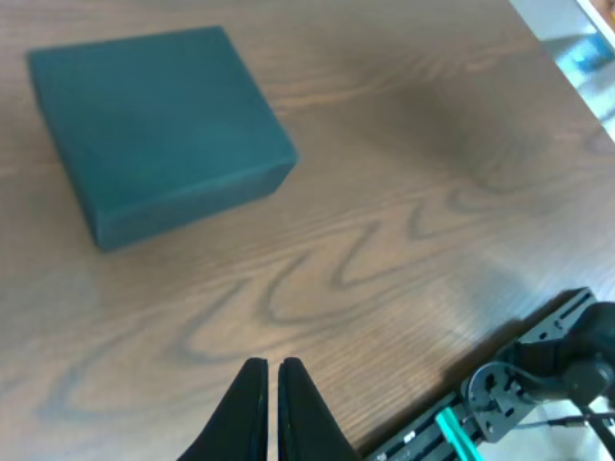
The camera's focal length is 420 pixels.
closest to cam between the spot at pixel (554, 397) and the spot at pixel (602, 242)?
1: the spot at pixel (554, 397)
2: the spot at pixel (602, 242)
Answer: 1
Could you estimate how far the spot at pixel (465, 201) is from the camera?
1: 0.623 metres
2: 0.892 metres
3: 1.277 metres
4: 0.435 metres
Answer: 1
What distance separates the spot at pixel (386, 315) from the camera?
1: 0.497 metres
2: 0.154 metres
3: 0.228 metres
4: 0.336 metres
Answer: 1
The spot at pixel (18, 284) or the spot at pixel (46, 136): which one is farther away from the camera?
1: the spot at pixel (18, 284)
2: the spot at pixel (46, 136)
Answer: 2
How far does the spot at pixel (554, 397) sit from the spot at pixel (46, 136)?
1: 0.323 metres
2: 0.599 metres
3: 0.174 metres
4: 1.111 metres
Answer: 2
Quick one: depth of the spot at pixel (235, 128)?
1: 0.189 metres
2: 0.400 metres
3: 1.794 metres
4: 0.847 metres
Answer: 2
